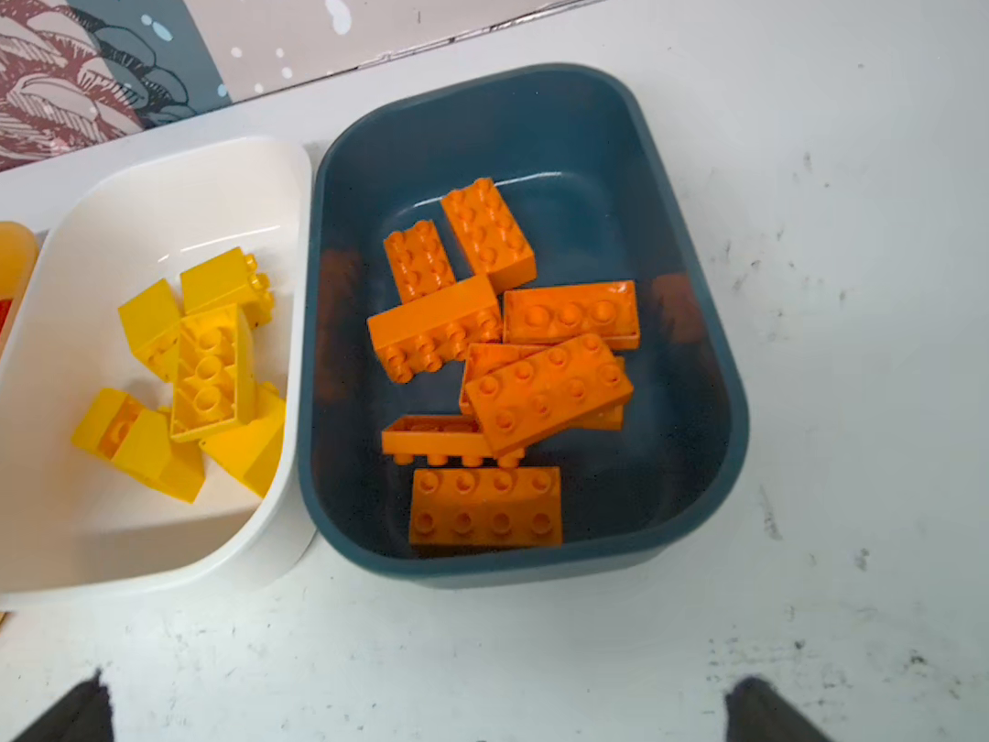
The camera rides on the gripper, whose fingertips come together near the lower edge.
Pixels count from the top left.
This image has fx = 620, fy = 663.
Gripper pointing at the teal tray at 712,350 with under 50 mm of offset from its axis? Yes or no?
no

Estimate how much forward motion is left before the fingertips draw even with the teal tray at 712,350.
About 5.5 in along the axis.

